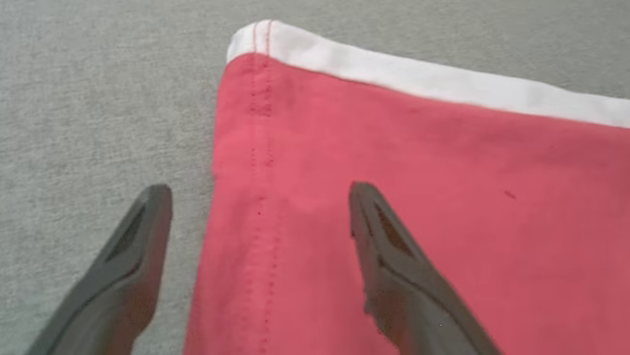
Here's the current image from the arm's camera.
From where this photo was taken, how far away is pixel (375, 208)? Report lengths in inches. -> 3.8 inches
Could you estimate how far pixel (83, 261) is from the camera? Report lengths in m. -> 0.121 metres
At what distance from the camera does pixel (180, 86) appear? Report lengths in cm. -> 17.2 centimetres
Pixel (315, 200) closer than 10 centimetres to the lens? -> no
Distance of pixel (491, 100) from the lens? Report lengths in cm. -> 17.0 centimetres
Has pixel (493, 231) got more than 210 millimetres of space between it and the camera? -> no
